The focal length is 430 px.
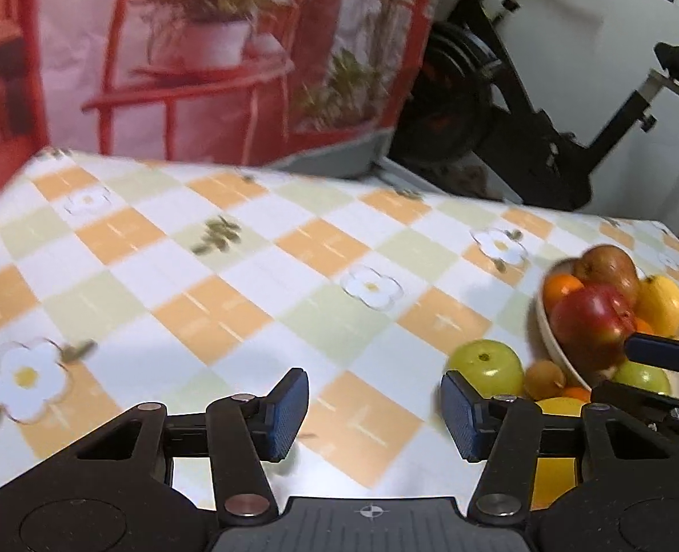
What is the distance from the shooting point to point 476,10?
99.2 centimetres

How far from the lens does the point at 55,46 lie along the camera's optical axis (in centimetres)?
40.1

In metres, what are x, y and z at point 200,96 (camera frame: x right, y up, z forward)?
(-0.240, 0.300, 0.655)

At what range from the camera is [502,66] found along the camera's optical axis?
40.52 inches

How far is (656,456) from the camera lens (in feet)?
0.21

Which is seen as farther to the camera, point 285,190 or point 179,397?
point 285,190

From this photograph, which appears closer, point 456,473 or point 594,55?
point 456,473

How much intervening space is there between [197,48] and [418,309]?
1.854ft

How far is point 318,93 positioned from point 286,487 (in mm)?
861

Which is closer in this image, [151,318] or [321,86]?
[151,318]

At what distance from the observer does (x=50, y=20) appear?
0.37 metres

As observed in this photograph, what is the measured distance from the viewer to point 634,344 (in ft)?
0.69

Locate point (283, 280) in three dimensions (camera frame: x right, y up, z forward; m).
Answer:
(-0.036, -0.003, 0.276)

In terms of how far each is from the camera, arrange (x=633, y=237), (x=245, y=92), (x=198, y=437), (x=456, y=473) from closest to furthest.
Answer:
(x=198, y=437) < (x=456, y=473) < (x=633, y=237) < (x=245, y=92)

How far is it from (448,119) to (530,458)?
125.3 centimetres

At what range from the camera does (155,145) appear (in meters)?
0.64

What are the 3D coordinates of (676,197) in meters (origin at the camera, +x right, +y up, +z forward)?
(1.056, 0.254, 1.027)

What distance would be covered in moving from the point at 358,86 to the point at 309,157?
21.2 centimetres

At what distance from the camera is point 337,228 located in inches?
13.03

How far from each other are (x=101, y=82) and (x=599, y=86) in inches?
51.40

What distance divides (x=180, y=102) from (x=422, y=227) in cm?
49.5

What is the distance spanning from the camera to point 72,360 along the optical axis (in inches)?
7.70

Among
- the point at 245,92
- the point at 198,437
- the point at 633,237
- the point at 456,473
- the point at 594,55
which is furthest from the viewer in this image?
the point at 594,55
